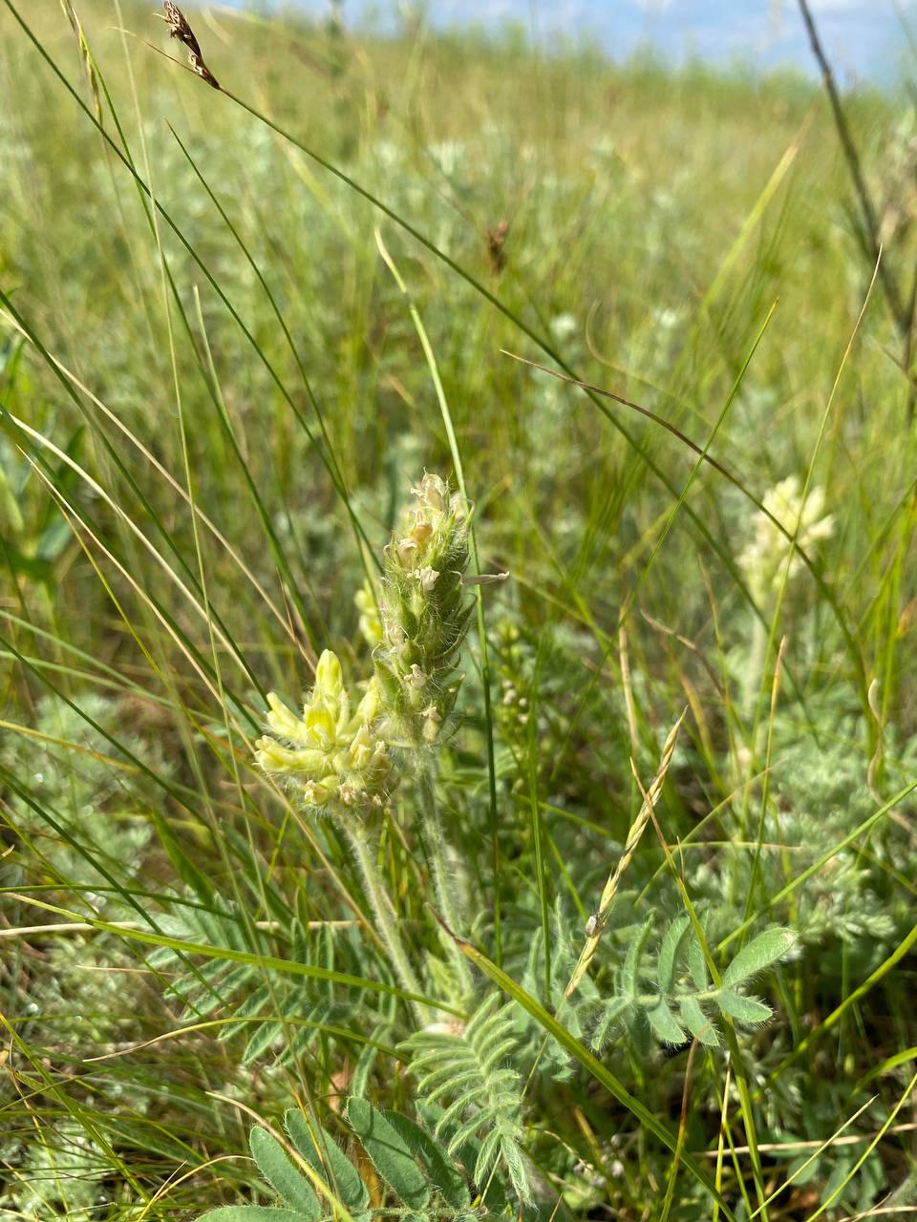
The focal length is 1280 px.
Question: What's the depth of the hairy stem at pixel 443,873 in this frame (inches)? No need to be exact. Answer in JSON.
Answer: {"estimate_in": 9}

